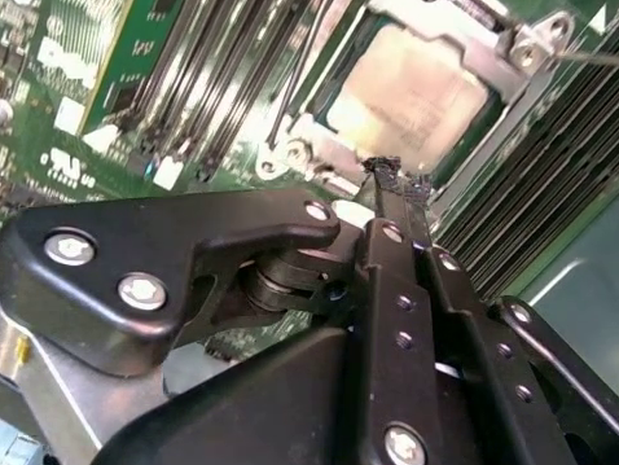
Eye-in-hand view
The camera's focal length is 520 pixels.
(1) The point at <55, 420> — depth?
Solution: 70 mm.
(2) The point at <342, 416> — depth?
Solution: 70 mm.
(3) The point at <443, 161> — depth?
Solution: 179 mm.
